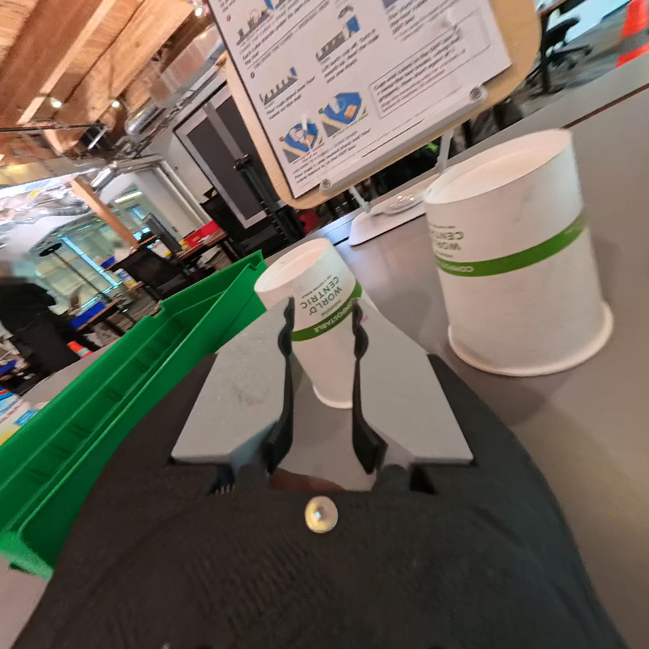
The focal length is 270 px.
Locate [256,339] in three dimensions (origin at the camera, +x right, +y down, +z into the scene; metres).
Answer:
(-0.025, 0.006, 0.101)

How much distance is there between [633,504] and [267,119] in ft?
1.61

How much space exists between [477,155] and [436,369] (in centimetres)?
13.8

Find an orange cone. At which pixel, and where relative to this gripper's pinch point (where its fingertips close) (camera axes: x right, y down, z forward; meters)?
[632,35], offset (1.287, -1.195, 0.986)

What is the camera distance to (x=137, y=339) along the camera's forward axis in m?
0.37

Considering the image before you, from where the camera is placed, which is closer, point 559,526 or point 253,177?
point 559,526

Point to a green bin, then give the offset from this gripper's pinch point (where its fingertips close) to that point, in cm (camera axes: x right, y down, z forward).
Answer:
[123,351], offset (-26.2, 4.9, 20.2)

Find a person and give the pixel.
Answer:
(31, 323)

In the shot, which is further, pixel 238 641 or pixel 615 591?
pixel 615 591

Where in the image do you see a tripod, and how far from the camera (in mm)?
(245, 175), 760 mm

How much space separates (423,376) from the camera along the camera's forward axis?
0.09 m

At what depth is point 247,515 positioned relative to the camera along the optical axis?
0.05 metres

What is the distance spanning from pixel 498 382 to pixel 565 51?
5623mm

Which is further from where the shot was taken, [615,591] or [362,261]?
[362,261]

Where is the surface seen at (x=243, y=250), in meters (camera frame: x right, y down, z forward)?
(-0.672, -0.613, 2.251)

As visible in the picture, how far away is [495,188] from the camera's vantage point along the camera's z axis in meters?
0.12

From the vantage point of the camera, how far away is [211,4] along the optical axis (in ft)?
1.18

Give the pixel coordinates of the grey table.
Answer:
(526, 439)

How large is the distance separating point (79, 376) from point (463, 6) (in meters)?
0.59

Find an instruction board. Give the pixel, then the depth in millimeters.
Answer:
(368, 88), 338 millimeters

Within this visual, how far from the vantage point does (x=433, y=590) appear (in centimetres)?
4.1

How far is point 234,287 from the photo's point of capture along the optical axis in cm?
26.7

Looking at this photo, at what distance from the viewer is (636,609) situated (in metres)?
0.09
